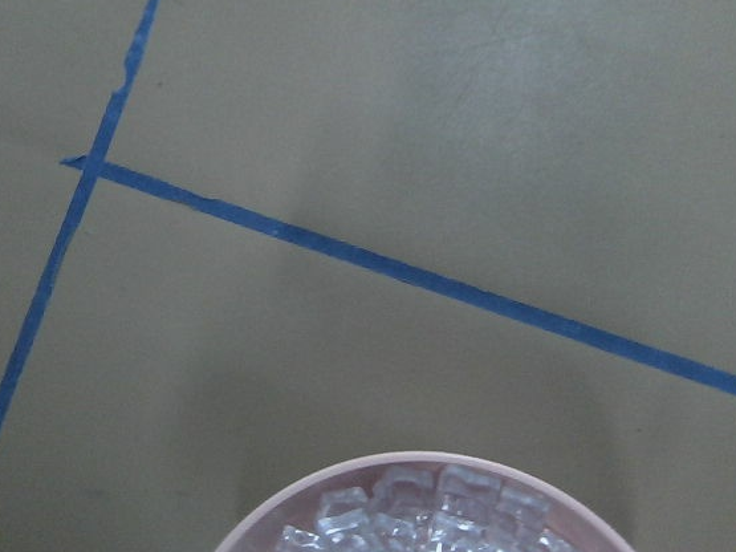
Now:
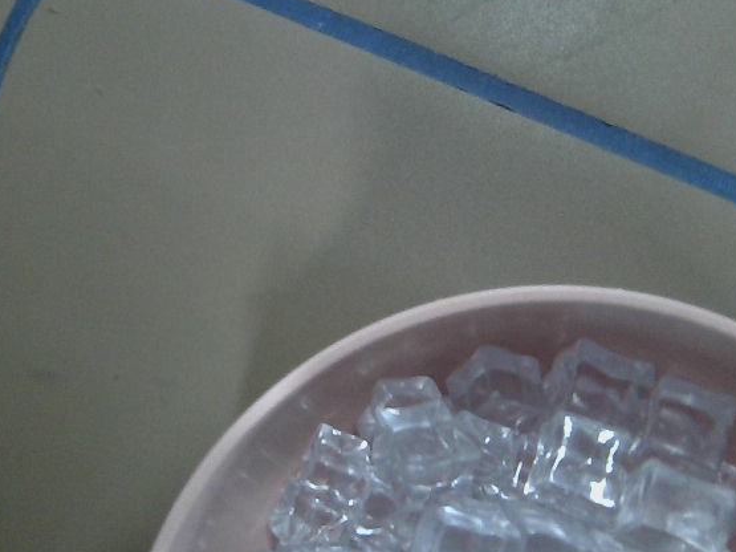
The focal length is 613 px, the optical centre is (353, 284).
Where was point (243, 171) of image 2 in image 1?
[227, 339]
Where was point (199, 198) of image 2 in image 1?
[198, 360]
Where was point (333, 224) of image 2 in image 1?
[293, 373]
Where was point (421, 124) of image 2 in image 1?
[350, 297]
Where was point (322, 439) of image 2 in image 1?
[287, 537]
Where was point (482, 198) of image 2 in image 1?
[397, 348]
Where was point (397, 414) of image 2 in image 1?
[333, 521]
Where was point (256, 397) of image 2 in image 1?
[246, 501]
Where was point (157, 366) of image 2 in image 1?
[175, 483]
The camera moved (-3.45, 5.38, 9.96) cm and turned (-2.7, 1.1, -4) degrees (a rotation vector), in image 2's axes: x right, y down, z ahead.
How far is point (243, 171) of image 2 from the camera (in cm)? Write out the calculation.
Match in image 1: (227, 339)
Lens distortion: small
Without the rotation = (227, 339) rotated by (2.7, -1.1, 4) degrees = (213, 301)
Parallax in y = 301 - 171 = 130 px
Pixels from centre = 301 - 284 = 17 px
Depth = (focal length * move down - pixels from centre * move ahead) / parallax = (613 * 5.38 - 17 * 9.96) / 130 = (3297.94 - 169.32) / 130 = 3128.62 / 130 = 24.1 cm
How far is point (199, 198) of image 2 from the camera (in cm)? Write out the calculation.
Match in image 1: (198, 360)
Lens distortion: small
Without the rotation = (198, 360) rotated by (2.7, -1.1, 4) degrees = (182, 320)
Parallax in y = 320 - 198 = 122 px
Pixels from centre = 320 - 284 = 36 px
Depth = (focal length * move down - pixels from centre * move ahead) / parallax = (613 * 5.38 - 36 * 9.96) / 122 = (3297.94 - 358.56) / 122 = 2939.38 / 122 = 24.1 cm
